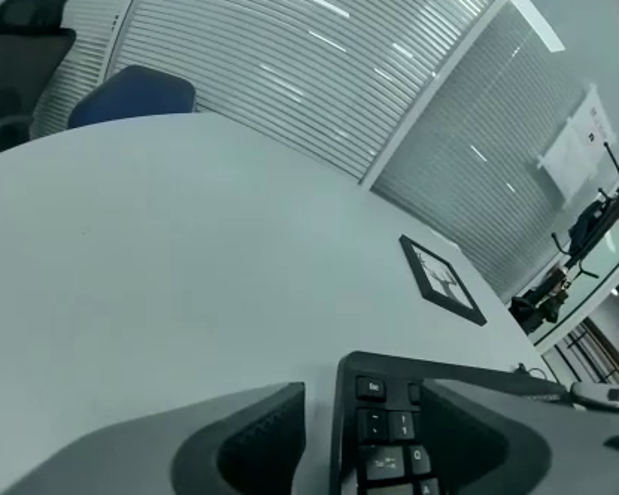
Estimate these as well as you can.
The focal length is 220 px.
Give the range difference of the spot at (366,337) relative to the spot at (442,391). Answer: 12.1 centimeters
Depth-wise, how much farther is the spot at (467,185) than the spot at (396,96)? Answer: 10.1 centimeters
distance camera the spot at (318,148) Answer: 71.1 centimeters
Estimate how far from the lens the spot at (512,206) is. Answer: 69.3 centimeters
